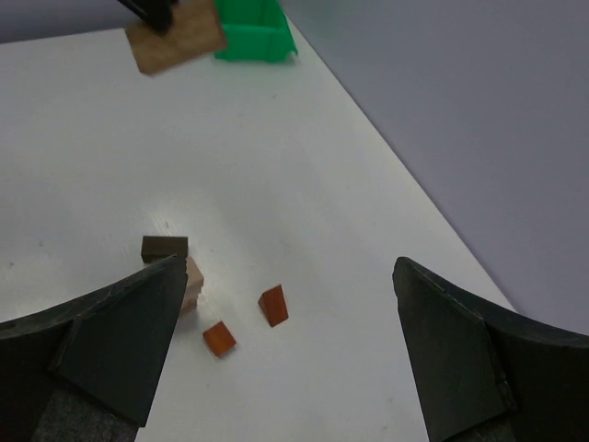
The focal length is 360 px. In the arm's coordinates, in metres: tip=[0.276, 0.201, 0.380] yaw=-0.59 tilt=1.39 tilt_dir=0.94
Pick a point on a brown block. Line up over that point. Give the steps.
Brown block: pixel (272, 304)
Spot straight below the gripper: (228, 370)
Error right in the picture: about 0.050 m
Error up in the picture: about 0.084 m
Picture right, in the arm's axes = (cos(yaw), sin(yaw)) = (cos(-0.59), sin(-0.59)) = (0.831, -0.556)
Picture up, in the arm's axes = (-sin(yaw), cos(yaw)) = (0.556, 0.831)
Move = error right * picture right + error up * picture up = 0.050 * (0.831, -0.556) + 0.084 * (0.556, 0.831) = (0.088, 0.042) m
Goal = tip + move = (0.276, 0.201) + (0.088, 0.042) = (0.364, 0.243) m
Distance to move = sqrt(0.088^2 + 0.042^2) = 0.098 m
Lined up to begin with (within 0.02 m)? 0.098 >= 0.02, so no
